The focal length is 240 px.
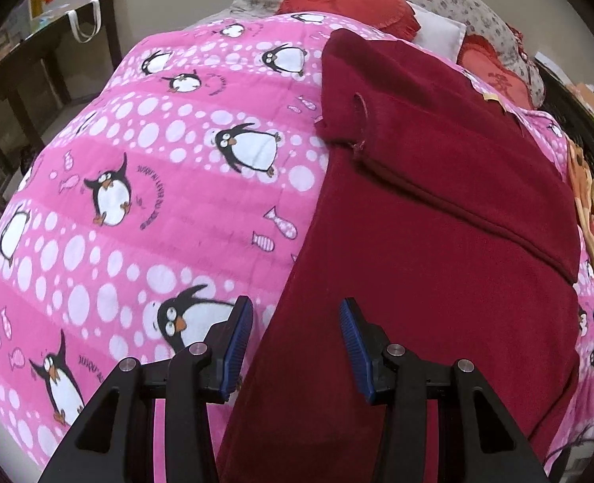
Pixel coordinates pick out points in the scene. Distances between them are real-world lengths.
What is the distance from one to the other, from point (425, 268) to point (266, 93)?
8.11 inches

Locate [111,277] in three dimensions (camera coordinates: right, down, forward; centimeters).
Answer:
(-11.3, 2.2, 11.6)

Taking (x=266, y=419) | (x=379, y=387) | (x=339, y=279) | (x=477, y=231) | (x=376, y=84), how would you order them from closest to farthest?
(x=379, y=387)
(x=266, y=419)
(x=339, y=279)
(x=477, y=231)
(x=376, y=84)

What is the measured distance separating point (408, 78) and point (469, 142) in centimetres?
9.3

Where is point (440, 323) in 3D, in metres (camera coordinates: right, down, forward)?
(0.089, 0.050, 0.127)

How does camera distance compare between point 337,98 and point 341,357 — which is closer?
point 341,357

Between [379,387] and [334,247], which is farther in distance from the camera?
[334,247]

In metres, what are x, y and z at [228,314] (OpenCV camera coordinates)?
(-0.037, 0.039, 0.125)

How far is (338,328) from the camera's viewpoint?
11.9 centimetres

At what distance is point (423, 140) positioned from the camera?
0.174 m

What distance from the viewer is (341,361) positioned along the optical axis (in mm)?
113

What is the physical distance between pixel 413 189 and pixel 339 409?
0.496 feet

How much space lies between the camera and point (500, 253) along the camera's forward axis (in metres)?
0.155

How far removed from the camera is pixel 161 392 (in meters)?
0.062

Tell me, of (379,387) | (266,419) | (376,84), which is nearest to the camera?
(379,387)

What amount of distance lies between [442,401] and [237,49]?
35.3cm

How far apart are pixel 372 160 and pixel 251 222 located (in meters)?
0.093

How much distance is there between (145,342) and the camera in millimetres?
108

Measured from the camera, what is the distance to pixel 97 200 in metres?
0.131

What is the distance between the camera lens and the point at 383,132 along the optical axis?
15.9 centimetres

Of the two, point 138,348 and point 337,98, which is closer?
point 138,348

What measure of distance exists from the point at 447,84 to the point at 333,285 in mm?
275

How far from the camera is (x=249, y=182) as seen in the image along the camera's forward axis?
163 mm
